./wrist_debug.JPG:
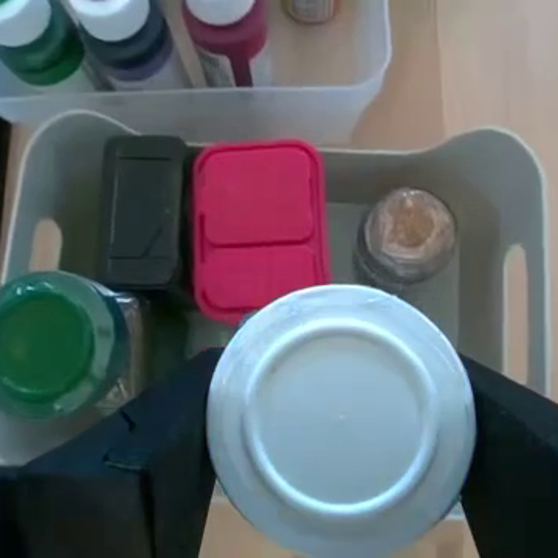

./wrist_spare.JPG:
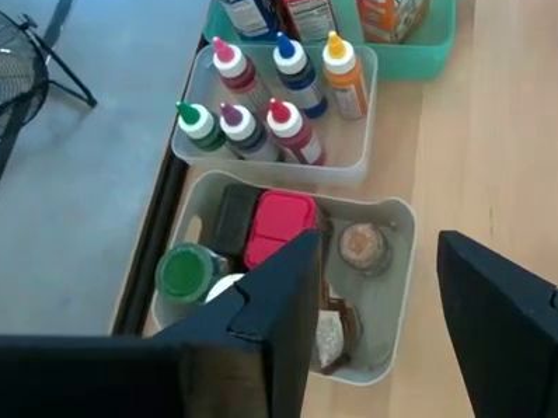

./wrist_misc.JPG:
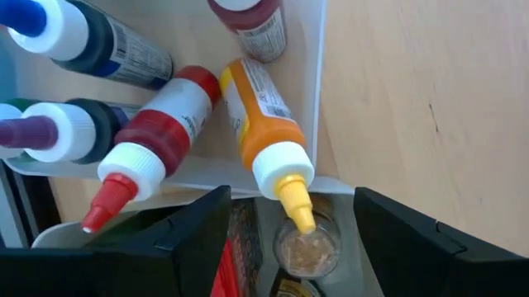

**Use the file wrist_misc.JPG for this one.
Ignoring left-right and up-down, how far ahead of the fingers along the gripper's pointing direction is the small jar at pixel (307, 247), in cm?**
2

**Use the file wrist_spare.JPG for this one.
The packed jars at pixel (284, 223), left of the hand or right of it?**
left

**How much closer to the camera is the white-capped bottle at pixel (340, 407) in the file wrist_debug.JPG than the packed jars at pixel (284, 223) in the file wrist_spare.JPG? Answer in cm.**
28

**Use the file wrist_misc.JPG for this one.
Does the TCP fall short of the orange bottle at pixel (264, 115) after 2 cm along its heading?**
yes

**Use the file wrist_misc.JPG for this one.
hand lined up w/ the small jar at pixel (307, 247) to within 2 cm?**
no

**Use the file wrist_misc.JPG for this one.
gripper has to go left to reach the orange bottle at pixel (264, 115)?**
yes

